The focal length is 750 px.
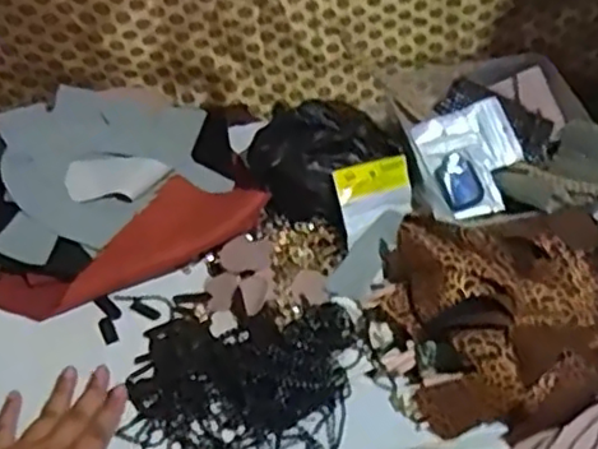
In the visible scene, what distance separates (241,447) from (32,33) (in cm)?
46.9

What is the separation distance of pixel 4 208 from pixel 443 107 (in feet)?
1.46

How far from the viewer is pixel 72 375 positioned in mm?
635

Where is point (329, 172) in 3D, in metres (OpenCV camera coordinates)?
(0.029, -0.049, 0.706)

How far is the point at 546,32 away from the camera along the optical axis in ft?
2.98

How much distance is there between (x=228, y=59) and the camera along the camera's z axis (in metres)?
0.85

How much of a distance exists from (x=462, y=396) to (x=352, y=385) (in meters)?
0.10

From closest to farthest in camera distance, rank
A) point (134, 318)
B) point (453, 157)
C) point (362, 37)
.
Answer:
1. point (134, 318)
2. point (453, 157)
3. point (362, 37)

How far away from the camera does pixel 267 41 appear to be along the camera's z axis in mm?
839

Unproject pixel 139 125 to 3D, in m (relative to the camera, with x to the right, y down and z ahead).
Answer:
(-0.176, -0.109, 0.825)

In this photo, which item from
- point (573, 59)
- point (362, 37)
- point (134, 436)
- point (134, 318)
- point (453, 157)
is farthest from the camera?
point (573, 59)

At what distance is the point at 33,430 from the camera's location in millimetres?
590

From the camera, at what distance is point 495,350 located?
24.24 inches

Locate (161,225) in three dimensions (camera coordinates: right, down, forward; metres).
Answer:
(-0.132, 0.001, 0.715)

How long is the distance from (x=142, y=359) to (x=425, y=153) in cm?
33.8

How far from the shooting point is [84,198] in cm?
72.1

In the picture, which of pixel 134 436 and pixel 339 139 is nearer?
pixel 134 436

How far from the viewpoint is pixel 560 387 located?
0.62 metres

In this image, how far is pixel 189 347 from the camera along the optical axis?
26.03 inches

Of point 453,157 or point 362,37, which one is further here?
point 362,37

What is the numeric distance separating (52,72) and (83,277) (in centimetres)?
27.0

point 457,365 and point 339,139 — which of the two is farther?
point 339,139

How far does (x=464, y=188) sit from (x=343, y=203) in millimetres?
134
